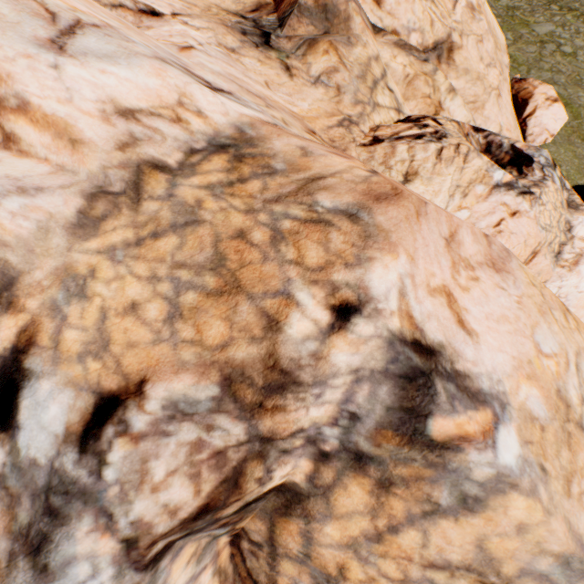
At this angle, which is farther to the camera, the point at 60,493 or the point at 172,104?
the point at 172,104

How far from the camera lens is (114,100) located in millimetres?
3066

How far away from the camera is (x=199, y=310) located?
2363 millimetres

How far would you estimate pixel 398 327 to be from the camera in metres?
2.37

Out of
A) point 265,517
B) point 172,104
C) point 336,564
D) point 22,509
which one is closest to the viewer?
point 22,509

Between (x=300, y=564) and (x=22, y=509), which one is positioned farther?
(x=300, y=564)

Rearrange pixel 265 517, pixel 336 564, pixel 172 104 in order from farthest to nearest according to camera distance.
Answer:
pixel 172 104 → pixel 265 517 → pixel 336 564

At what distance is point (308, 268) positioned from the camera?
2.47 m

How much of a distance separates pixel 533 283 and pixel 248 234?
393cm

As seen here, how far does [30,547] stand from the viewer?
1.97 metres

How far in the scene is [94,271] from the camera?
8.57ft

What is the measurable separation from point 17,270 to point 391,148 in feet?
21.8

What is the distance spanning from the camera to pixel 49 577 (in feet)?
6.66

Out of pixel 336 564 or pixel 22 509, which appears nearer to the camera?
pixel 22 509

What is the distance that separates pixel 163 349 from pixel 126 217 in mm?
1440

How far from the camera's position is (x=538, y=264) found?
21.8 feet

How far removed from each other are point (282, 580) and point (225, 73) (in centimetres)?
785

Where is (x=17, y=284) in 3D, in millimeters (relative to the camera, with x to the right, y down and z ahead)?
(-2410, -68, 2566)

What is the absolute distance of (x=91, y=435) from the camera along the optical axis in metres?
2.11

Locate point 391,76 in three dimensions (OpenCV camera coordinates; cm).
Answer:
(336, -725, 980)

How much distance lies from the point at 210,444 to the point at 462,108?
12335 mm

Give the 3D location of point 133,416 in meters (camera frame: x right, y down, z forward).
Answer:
(-1.18, 0.92, 2.17)

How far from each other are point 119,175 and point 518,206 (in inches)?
293
